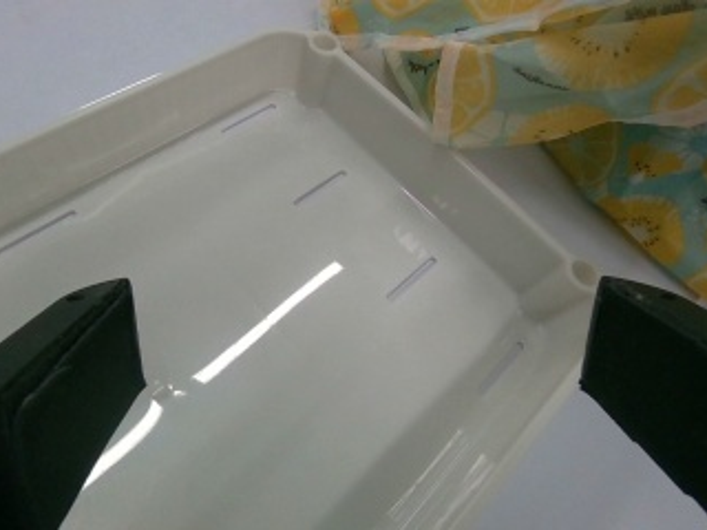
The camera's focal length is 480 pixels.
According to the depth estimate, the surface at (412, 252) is 9.3 inches from the camera.
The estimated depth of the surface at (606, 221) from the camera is 11.1 inches.
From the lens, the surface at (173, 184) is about 8.7 inches away.
